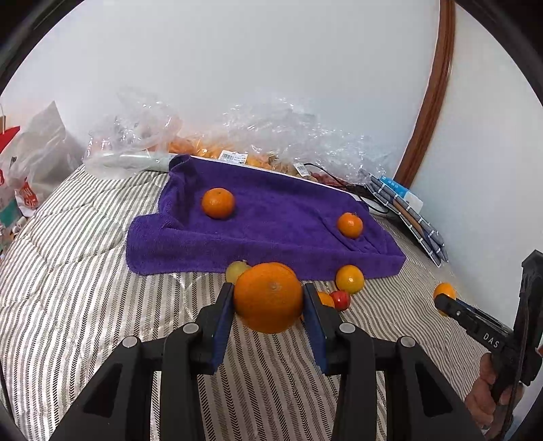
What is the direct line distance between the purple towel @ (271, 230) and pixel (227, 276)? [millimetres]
About 111 mm.
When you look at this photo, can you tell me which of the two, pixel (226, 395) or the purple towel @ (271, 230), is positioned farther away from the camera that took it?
The purple towel @ (271, 230).
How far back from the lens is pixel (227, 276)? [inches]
About 7.1 in.
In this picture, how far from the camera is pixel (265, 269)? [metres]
About 0.111 m.
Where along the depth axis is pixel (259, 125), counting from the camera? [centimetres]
About 45.6 cm.
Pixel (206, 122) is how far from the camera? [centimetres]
About 42.2 cm.
